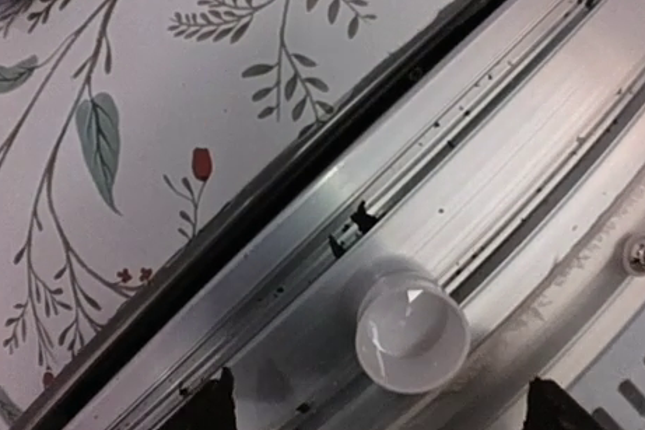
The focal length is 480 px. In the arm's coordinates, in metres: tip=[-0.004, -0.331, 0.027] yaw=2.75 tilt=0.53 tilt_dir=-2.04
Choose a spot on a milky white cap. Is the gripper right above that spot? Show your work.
Milky white cap: at (410, 332)
Where the gripper would land: (378, 382)
Gap right in the image ≈ 0.008 m
Gap up in the image ≈ 0.012 m
Image right, in the arm's axes = (cos(yaw), sin(yaw)) = (cos(2.75), sin(2.75)) = (-0.924, 0.382)
Image up, in the arm's axes = (-sin(yaw), cos(yaw)) = (-0.382, -0.924)
Move = gap right * image right + gap up * image up = 0.008 * (-0.924, 0.382) + 0.012 * (-0.382, -0.924) = (-0.012, -0.008) m
Goal = tip + move = (-0.004, -0.331) + (-0.012, -0.008) = (-0.016, -0.339) m
Length of the move = sqrt((-0.012)^2 + (-0.008)^2) = 0.014 m
Lined up (within 0.02 m)? 0.014 < 0.02, so yes
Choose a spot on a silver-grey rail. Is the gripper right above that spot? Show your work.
Silver-grey rail: at (565, 115)
Where the gripper would land: (378, 382)
Gap right in the image ≈ 0.050 m
Gap up in the image ≈ 0.067 m
Image right, in the arm's axes = (cos(yaw), sin(yaw)) = (cos(2.75), sin(2.75)) = (-0.924, 0.382)
Image up, in the arm's axes = (-sin(yaw), cos(yaw)) = (-0.382, -0.924)
Move = gap right * image right + gap up * image up = 0.050 * (-0.924, 0.382) + 0.067 * (-0.382, -0.924) = (-0.072, -0.043) m
Goal = tip + move = (-0.004, -0.331) + (-0.072, -0.043) = (-0.076, -0.374) m
Length of the move = sqrt((-0.072)^2 + (-0.043)^2) = 0.084 m
Lined up (within 0.02 m)? 0.084 >= 0.02, so no
